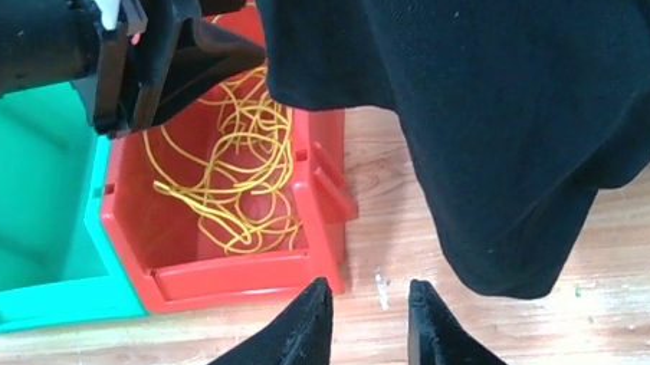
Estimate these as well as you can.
the green bin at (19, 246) lateral offset from jaws (centimeters): 24.5 to the left
the green bin along-axis offset from the jaw tips (centimeters): 16.5
